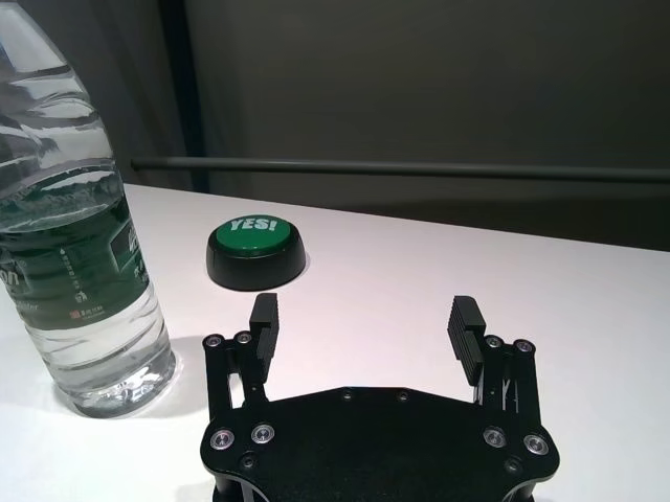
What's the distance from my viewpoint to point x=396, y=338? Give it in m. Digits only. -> 0.293
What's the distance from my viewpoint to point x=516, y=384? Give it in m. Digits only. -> 0.132
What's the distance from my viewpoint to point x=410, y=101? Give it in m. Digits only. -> 0.813
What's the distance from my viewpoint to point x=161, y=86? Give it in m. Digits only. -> 0.855
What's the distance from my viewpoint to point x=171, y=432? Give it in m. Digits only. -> 0.228
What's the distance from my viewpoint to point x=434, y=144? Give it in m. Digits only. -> 0.848
